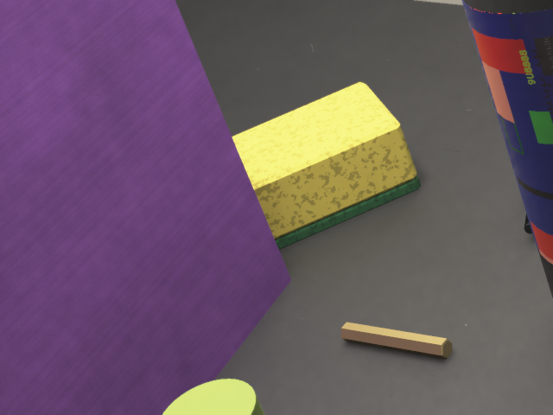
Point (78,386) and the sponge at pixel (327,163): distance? Close to 7.7 inches.
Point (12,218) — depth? Estimated at 19.1 inches.
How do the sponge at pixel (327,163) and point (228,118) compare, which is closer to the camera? The sponge at pixel (327,163).
